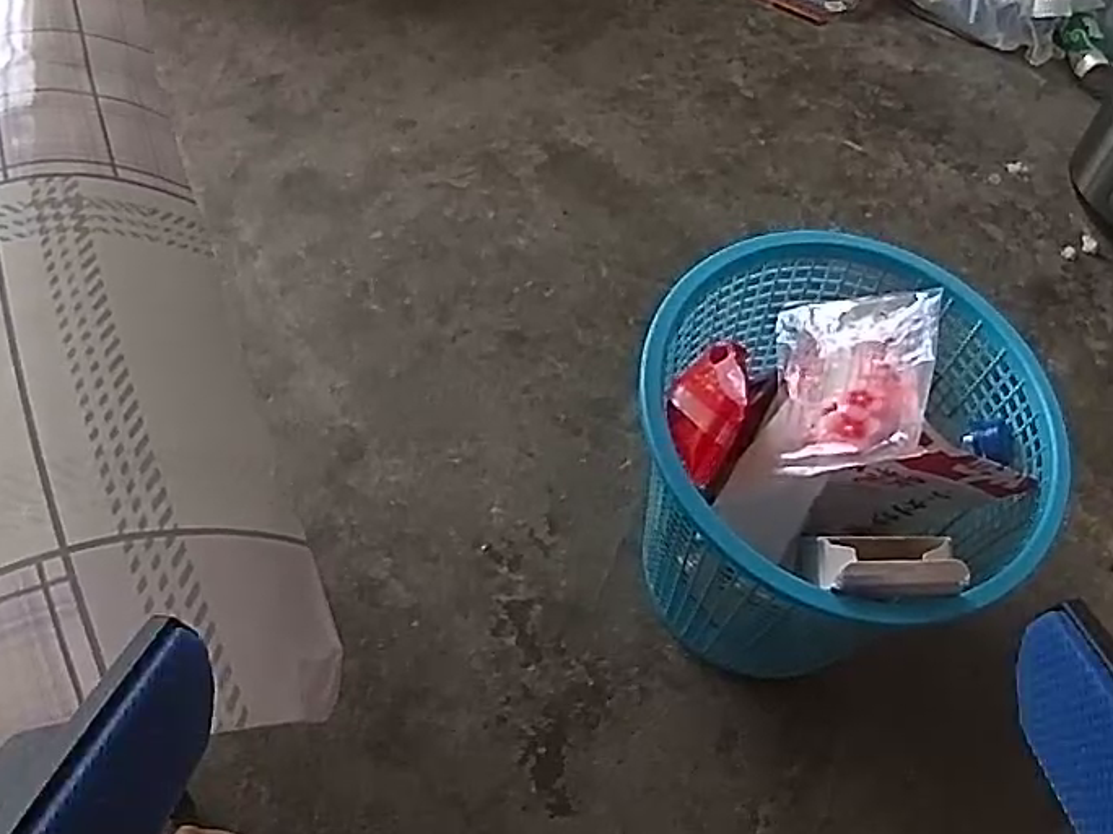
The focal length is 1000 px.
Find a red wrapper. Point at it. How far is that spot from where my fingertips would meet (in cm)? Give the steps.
Where the fingertips would meet: at (616, 624), depth ≈ 12.9 cm
Red wrapper: at (713, 413), depth ≈ 49.5 cm
Ahead = object depth - fingertip depth = 49.5 - 12.9 = 36.6 cm
Right of the fingertips ≈ 5.1 cm
Down from the fingertips ≈ -0.4 cm
Total distance = √(ahead² + right² + down²) = √(36.6² + 5.1² + (-0.4)²) = 37.0 cm
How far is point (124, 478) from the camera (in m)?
0.172
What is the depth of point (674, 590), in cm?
61.6
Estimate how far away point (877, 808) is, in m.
0.612
